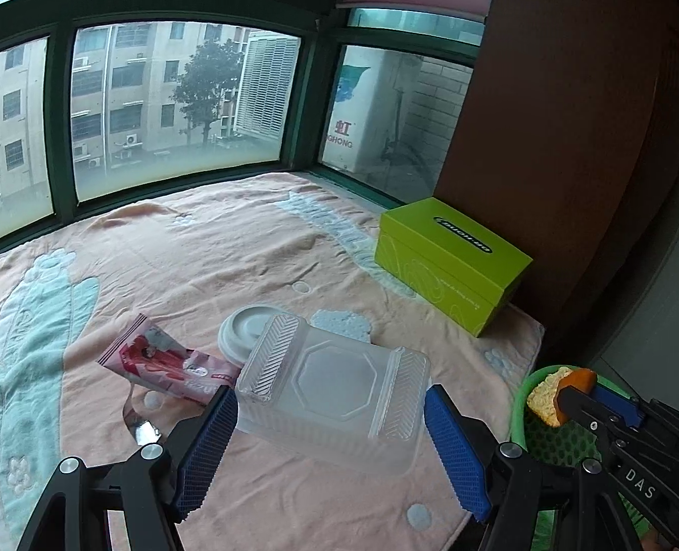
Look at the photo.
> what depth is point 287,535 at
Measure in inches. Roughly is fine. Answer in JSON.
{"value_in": 6}
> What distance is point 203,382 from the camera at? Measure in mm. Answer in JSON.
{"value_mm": 235}
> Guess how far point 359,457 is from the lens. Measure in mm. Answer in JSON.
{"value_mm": 116}
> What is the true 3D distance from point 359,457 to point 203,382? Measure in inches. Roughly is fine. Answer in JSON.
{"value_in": 7}
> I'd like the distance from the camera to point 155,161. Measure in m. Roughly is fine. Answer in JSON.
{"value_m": 0.57}
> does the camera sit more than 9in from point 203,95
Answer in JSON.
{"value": true}
